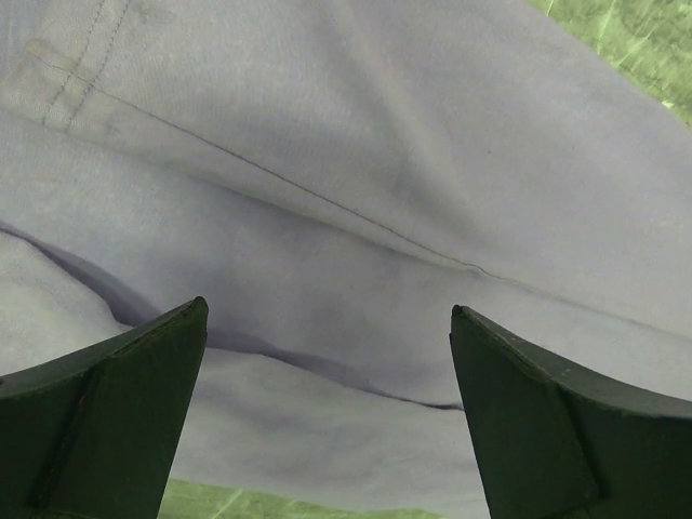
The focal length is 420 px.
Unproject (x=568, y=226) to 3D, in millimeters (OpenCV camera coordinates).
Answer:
(120, -19, 225)

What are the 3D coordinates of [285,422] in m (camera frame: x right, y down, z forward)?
(-0.030, 0.082, 0.216)

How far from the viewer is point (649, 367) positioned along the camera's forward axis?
10.79 inches

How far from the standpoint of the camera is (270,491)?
0.23 meters

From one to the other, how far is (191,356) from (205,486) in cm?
11.8

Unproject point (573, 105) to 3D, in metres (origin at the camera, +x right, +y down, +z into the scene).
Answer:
(0.112, -0.077, 0.205)

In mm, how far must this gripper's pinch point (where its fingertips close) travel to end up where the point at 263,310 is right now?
56

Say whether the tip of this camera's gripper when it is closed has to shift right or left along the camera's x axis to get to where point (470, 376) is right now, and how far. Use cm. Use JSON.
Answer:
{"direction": "right", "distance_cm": 4.3}

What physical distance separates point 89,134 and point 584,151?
0.741ft

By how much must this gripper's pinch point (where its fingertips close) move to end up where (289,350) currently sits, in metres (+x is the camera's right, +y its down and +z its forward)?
(-0.021, 0.025, 0.055)

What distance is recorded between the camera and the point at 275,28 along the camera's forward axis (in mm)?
162

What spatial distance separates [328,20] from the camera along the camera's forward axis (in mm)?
166

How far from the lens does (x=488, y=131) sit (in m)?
0.20

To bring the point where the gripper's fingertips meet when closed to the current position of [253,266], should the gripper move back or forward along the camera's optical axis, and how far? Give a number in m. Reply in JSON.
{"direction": "forward", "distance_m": 0.038}

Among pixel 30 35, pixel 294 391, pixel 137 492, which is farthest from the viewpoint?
pixel 294 391

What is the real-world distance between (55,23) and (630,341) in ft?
1.08

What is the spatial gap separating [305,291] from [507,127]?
12.3cm

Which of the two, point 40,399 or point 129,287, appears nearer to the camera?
point 40,399

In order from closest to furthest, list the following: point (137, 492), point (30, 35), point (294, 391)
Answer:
point (137, 492), point (30, 35), point (294, 391)

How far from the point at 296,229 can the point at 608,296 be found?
18.9cm

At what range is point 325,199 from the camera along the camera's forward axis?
0.614 feet

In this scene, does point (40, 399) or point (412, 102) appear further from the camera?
point (412, 102)

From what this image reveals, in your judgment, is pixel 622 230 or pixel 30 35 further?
pixel 622 230

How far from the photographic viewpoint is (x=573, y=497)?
7.1 cm

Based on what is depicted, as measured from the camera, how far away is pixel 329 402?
0.22 m

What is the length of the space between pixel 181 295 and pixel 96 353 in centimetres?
8.9

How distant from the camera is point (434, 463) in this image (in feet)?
0.81
